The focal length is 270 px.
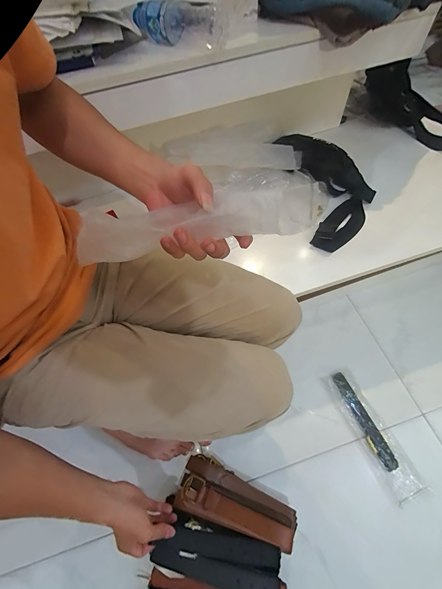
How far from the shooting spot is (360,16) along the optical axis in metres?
0.531

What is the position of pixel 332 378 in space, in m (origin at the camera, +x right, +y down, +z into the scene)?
(0.324, 0.245, 0.768)

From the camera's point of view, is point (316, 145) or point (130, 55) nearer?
point (130, 55)

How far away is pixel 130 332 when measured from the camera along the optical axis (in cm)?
42.8

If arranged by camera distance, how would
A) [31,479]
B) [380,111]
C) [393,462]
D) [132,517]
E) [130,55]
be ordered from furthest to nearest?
[380,111] > [393,462] > [130,55] > [132,517] > [31,479]

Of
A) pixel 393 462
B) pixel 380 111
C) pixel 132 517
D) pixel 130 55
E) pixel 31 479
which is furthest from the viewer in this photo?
pixel 380 111

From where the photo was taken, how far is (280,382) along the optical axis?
0.409 meters

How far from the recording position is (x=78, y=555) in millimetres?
621

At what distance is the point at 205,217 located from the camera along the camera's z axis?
268mm

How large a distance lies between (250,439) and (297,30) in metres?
0.981

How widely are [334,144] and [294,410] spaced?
2.583ft

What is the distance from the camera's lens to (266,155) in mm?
705

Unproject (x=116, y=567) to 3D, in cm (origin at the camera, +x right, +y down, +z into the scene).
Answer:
(-23.7, 61.8, 60.7)

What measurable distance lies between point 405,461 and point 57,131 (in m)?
0.980

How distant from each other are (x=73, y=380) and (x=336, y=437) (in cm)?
66.5

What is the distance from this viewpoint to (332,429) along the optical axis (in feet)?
2.342

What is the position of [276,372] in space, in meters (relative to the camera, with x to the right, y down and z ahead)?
(0.086, 0.122, 0.414)

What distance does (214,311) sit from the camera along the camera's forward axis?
463 mm

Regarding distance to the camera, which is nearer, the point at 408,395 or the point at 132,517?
the point at 132,517

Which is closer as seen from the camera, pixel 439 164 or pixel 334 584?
pixel 334 584

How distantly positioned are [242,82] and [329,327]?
2.331 feet

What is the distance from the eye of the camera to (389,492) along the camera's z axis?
63.2 centimetres

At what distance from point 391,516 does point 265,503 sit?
303 millimetres
